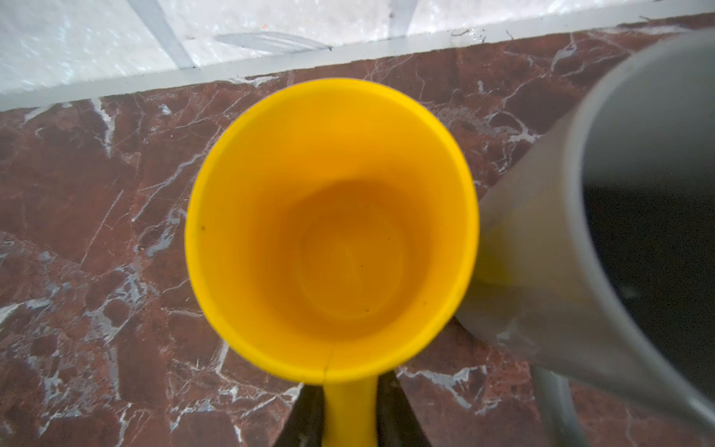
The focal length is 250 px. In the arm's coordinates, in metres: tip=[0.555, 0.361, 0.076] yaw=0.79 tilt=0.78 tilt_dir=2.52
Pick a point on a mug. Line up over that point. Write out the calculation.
Mug: at (592, 292)
Where the gripper would land: (345, 369)
Offset right in the image ≈ 0.052 m
Offset up in the image ≈ 0.022 m
Image right, in the arm's axes = (cos(yaw), sin(yaw)) = (cos(0.79), sin(0.79)) = (0.704, 0.710)
Image up, in the arm's axes = (-sin(yaw), cos(yaw)) = (-0.710, 0.704)
Move = offset right × image right + offset up × image up = 0.052 × (0.704, 0.710) + 0.022 × (-0.710, 0.704) = (0.021, 0.052) m
Target = tip + move = (0.555, 0.361) + (0.021, 0.052) = (0.576, 0.413) m
Distance to move = √(0.021² + 0.052²) = 0.056 m
Lined up to begin with (within 0.02 m)? 0.056 ≥ 0.02, so no
